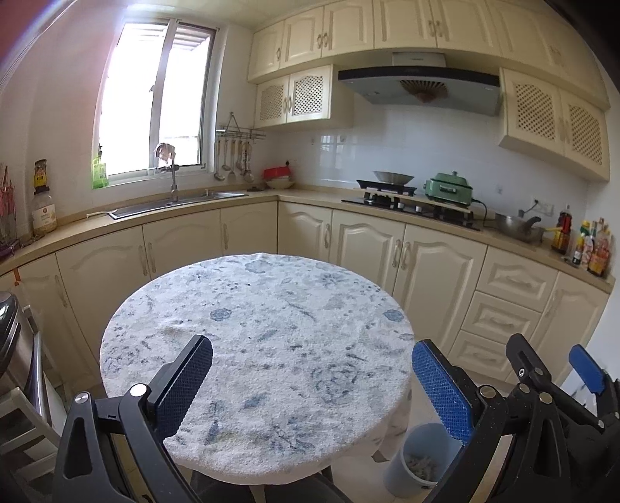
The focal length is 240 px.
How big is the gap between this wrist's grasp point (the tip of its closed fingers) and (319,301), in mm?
338

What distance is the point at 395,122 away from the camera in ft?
4.523

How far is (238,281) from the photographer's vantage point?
0.529m

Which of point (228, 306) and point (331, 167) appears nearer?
point (228, 306)

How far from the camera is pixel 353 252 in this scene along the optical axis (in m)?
1.267

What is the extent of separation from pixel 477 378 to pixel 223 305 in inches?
53.32

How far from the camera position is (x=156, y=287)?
0.469 meters

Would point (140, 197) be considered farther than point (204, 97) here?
No

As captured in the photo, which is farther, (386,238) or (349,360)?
(386,238)

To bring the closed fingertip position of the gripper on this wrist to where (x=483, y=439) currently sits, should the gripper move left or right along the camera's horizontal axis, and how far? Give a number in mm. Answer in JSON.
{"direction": "right", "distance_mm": 53}

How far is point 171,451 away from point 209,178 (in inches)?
70.08

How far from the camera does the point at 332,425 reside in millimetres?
224

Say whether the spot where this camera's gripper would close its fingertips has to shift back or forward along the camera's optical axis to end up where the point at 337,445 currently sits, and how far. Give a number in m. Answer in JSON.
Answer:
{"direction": "forward", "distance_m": 0.068}

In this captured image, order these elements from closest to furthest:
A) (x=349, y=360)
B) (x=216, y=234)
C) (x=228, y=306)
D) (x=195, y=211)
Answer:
(x=349, y=360)
(x=228, y=306)
(x=195, y=211)
(x=216, y=234)

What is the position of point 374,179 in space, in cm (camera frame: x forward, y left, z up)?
(160.2, -46.0, 64.5)

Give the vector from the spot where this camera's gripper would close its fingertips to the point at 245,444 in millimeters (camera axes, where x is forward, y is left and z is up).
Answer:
(62, 66, -144)

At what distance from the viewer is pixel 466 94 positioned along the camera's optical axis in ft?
2.812

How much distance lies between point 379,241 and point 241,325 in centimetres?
93.0

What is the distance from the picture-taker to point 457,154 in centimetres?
120.5

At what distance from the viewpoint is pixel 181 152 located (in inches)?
56.92

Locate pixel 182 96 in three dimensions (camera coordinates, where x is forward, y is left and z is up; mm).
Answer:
(1231, 934, 1269)

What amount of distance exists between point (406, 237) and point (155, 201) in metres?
1.457

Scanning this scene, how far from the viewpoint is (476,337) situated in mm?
970

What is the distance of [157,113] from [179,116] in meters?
0.200

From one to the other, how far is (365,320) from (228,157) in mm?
1733

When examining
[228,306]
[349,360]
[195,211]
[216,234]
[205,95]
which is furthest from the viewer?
[205,95]

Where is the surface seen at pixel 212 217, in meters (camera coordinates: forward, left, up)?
(1.110, 0.489, 0.261)
